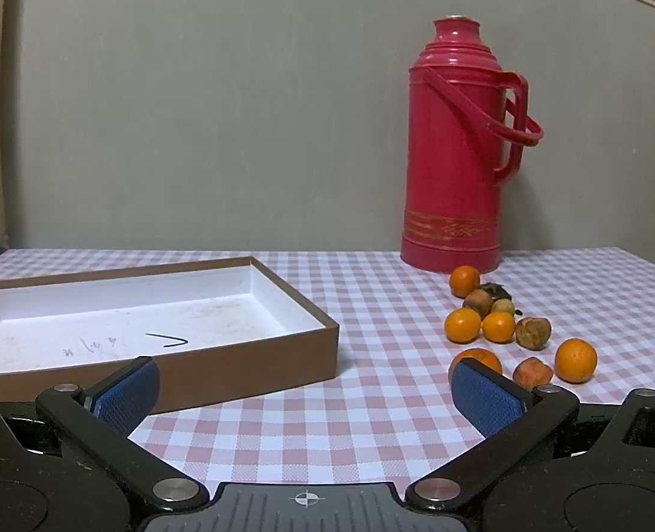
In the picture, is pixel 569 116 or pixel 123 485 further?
pixel 569 116

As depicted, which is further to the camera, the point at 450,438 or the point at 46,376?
the point at 450,438

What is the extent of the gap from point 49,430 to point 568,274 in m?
0.69

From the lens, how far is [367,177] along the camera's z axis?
2.369 feet

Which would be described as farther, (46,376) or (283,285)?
(283,285)

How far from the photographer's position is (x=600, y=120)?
714 millimetres

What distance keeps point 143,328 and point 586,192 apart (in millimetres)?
789

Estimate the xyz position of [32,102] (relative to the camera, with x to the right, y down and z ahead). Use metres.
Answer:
(-0.532, -0.295, 0.640)

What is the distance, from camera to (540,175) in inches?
29.03

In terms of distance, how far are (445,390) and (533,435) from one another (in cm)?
26.9

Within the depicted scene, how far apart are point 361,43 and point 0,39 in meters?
0.65

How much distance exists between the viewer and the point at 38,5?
1.929 feet

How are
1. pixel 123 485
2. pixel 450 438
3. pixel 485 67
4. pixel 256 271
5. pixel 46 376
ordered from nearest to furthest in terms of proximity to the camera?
1. pixel 123 485
2. pixel 46 376
3. pixel 450 438
4. pixel 256 271
5. pixel 485 67

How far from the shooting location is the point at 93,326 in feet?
1.32

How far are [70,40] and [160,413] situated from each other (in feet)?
2.25

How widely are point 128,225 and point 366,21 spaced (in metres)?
0.53

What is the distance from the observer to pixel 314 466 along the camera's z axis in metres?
0.25

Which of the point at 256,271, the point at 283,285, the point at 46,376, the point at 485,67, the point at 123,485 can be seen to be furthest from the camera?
the point at 485,67

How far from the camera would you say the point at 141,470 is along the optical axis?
6.5 centimetres

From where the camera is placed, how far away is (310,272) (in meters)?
0.62

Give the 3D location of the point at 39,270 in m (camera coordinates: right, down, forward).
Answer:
(-0.423, 0.009, 0.561)

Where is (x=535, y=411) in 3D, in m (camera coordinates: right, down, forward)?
(0.046, 0.032, 0.087)

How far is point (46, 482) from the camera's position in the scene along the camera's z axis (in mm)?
55
